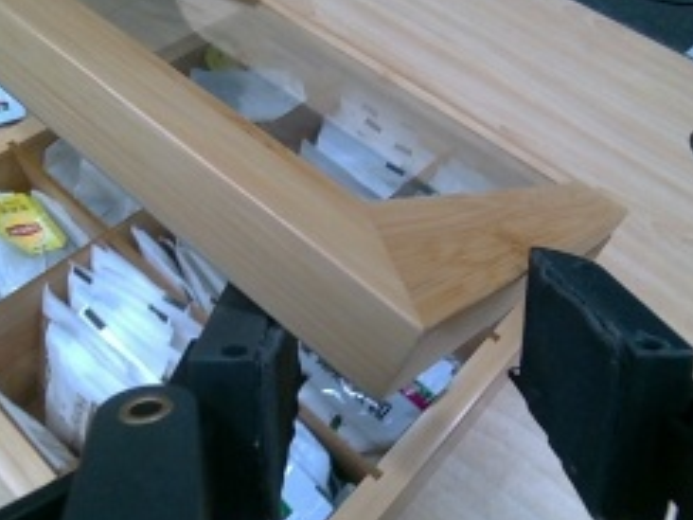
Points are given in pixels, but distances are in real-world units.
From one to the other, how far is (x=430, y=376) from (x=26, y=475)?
130mm

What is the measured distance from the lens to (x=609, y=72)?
0.46 m

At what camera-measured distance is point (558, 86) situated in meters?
0.45

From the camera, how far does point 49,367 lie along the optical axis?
0.23m

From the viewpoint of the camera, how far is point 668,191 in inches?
15.34

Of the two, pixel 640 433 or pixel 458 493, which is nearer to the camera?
pixel 640 433

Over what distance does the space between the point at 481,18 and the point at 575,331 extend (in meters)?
0.46

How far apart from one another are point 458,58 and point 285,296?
41.5 centimetres

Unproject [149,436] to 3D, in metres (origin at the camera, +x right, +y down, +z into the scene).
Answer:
(-0.020, 0.018, 0.063)

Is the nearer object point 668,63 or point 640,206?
point 640,206

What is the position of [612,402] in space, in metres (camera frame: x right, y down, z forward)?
(0.031, 0.017, 0.072)

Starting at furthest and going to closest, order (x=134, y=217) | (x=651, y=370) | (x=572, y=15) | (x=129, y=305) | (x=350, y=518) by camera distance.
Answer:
1. (x=572, y=15)
2. (x=134, y=217)
3. (x=129, y=305)
4. (x=350, y=518)
5. (x=651, y=370)

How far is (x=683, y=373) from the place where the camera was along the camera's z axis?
0.07 m

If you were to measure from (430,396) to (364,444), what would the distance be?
28 millimetres

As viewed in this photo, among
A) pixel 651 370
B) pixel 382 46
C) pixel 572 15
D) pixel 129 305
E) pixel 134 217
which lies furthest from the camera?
pixel 572 15

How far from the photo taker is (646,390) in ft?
0.23

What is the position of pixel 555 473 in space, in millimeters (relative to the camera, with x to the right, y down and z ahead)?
(94, 96, 277)

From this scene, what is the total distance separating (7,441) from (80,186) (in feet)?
0.42

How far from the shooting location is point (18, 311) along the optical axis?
0.750ft

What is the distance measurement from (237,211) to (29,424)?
0.550ft

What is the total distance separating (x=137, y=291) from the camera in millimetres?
228

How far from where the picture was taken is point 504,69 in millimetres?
452

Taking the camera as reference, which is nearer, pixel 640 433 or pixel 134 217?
pixel 640 433
